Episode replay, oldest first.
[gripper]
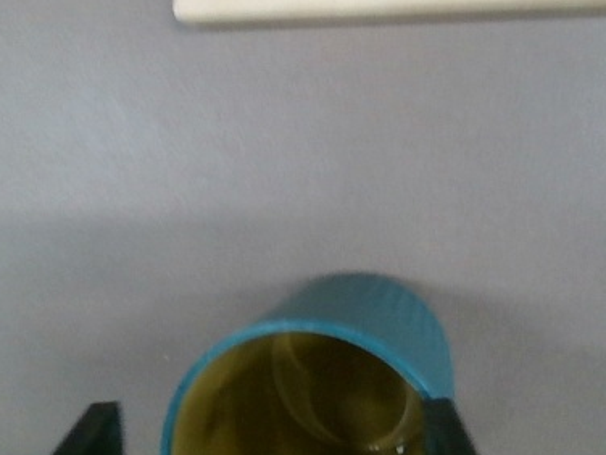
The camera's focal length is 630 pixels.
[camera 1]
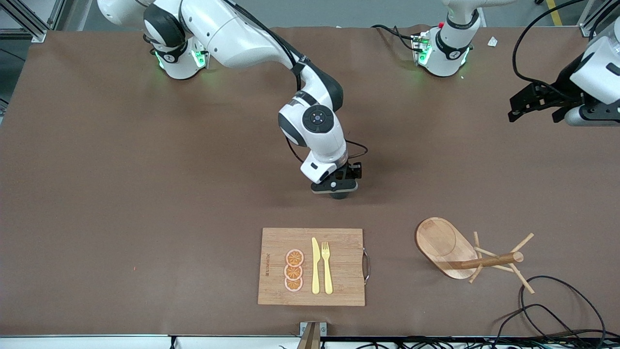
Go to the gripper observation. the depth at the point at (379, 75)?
The point at (379, 75) sits 24.4 cm from the camera.
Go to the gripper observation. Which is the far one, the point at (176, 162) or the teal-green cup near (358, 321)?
Depth comparison of the point at (176, 162) and the teal-green cup near (358, 321): the farther is the point at (176, 162).
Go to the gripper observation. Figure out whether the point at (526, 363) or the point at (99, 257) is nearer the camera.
Weighing the point at (99, 257) against the point at (526, 363) for camera distance, the nearer is the point at (526, 363).
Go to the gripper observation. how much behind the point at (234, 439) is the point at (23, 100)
Subtracting the depth of the point at (234, 439) from that of the point at (23, 100) gives 7.0 cm.
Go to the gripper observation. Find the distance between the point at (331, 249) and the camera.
Seen from the camera, the point at (331, 249) lies at a depth of 25.6 cm.
